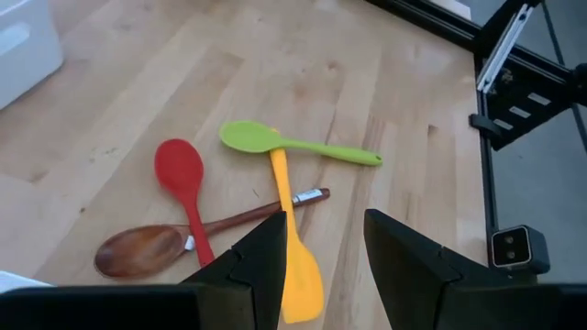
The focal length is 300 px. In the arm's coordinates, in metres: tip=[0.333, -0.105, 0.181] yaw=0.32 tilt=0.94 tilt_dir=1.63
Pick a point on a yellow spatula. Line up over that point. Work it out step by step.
Yellow spatula: pixel (303, 302)
Where the gripper would land: (239, 293)
Offset right in the picture ≈ 0.047 m
Offset up in the picture ≈ -0.008 m
Picture right, in the arm's axes = (cos(yaw), sin(yaw)) = (cos(0.32), sin(0.32)) = (0.949, 0.315)
Picture up, in the arm's axes = (-sin(yaw), cos(yaw)) = (-0.315, 0.949)
Move = offset right · picture right + offset up · picture up = 0.047 · (0.949, 0.315) + (-0.008) · (-0.315, 0.949) = (0.047, 0.007) m
Target = tip + move = (0.333, -0.105) + (0.047, 0.007) = (0.380, -0.098) m
Length of the move = √(0.047² + 0.007²) = 0.048 m
Already lined up (within 0.02 m)? 0.048 ≥ 0.02, so no
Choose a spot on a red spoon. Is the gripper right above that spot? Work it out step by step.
Red spoon: pixel (178, 160)
Where the gripper would land: (239, 293)
Offset right in the picture ≈ -0.072 m
Offset up in the picture ≈ 0.113 m
Picture right, in the arm's axes = (cos(yaw), sin(yaw)) = (cos(0.32), sin(0.32)) = (0.949, 0.315)
Picture up, in the arm's axes = (-sin(yaw), cos(yaw)) = (-0.315, 0.949)
Move = offset right · picture right + offset up · picture up = -0.072 · (0.949, 0.315) + 0.113 · (-0.315, 0.949) = (-0.104, 0.085) m
Target = tip + move = (0.333, -0.105) + (-0.104, 0.085) = (0.229, -0.020) m
Length of the move = √((-0.104)² + 0.085²) = 0.134 m
Lined up (within 0.02 m)? 0.134 ≥ 0.02, so no
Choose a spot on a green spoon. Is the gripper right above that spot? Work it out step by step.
Green spoon: pixel (245, 136)
Where the gripper would land: (239, 293)
Offset right in the picture ≈ -0.013 m (measured in the arm's xy plane; from this camera angle, the point appears right of the landing spot)
Offset up in the picture ≈ 0.153 m
Picture right, in the arm's axes = (cos(yaw), sin(yaw)) = (cos(0.32), sin(0.32)) = (0.949, 0.315)
Picture up, in the arm's axes = (-sin(yaw), cos(yaw)) = (-0.315, 0.949)
Move = offset right · picture right + offset up · picture up = -0.013 · (0.949, 0.315) + 0.153 · (-0.315, 0.949) = (-0.061, 0.141) m
Target = tip + move = (0.333, -0.105) + (-0.061, 0.141) = (0.272, 0.036) m
Length of the move = √((-0.061)² + 0.141²) = 0.154 m
Lined up (within 0.02 m)? 0.154 ≥ 0.02, so no
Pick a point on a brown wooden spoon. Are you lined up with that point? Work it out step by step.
Brown wooden spoon: pixel (143, 248)
Where the gripper would land: (239, 293)
Offset right in the picture ≈ -0.083 m
Offset up in the picture ≈ 0.029 m
Picture right, in the arm's axes = (cos(yaw), sin(yaw)) = (cos(0.32), sin(0.32)) = (0.949, 0.315)
Picture up, in the arm's axes = (-sin(yaw), cos(yaw)) = (-0.315, 0.949)
Move = offset right · picture right + offset up · picture up = -0.083 · (0.949, 0.315) + 0.029 · (-0.315, 0.949) = (-0.088, 0.001) m
Target = tip + move = (0.333, -0.105) + (-0.088, 0.001) = (0.245, -0.104) m
Length of the move = √((-0.088)² + 0.001²) = 0.088 m
Lined up (within 0.02 m)? 0.088 ≥ 0.02, so no
